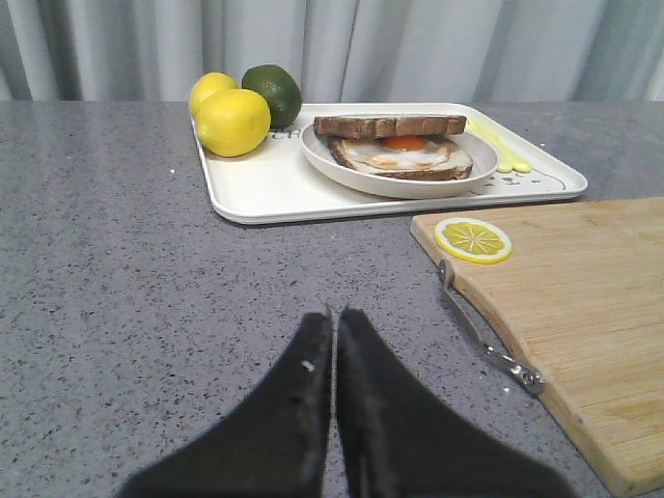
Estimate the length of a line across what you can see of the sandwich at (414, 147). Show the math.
True size ~ 14.0 cm
Endpoints: (329, 147), (461, 147)
Size in the image = 461 - 329 = 132 px
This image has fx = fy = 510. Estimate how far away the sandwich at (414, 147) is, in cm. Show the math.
Depth = focal length * true size / size in the image = 510 * 14.0 / 132 = 54.1 cm
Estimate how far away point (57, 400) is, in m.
0.254
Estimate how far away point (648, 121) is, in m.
0.771
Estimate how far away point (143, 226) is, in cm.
39.6
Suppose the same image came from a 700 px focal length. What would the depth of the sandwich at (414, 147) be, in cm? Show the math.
Depth = focal length * true size / size in the image = 700 * 14.0 / 132 = 74.2 cm
